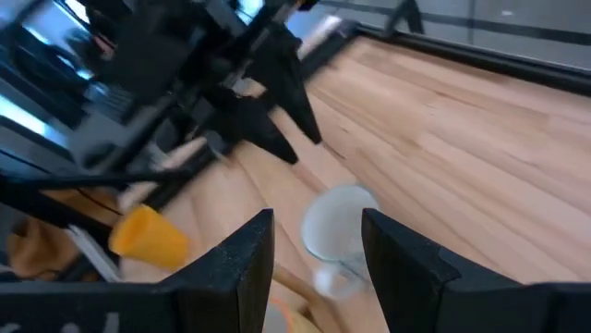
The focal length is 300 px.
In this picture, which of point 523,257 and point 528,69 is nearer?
point 523,257

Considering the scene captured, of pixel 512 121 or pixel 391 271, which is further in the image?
pixel 512 121

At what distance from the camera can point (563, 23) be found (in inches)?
57.38

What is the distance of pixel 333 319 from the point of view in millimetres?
348

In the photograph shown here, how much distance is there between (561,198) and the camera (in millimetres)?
305

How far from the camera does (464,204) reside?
13.76 inches

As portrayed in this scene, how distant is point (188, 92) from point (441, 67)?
440 millimetres

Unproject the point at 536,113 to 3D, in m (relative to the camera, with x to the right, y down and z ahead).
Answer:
(0.301, -0.069, 0.370)

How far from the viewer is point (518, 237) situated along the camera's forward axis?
0.996 ft

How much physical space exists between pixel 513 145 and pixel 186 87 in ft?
1.23

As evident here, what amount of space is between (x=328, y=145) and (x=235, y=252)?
46.3cm

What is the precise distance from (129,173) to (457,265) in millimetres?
659

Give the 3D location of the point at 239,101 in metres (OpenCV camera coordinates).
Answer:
(-0.045, -0.056, 0.248)

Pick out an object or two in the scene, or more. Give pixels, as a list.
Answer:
- white mug (337, 222)

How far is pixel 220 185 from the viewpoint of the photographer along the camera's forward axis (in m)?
0.62

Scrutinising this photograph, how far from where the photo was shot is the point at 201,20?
19.0 centimetres

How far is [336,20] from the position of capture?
759 mm

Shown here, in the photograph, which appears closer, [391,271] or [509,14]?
[391,271]
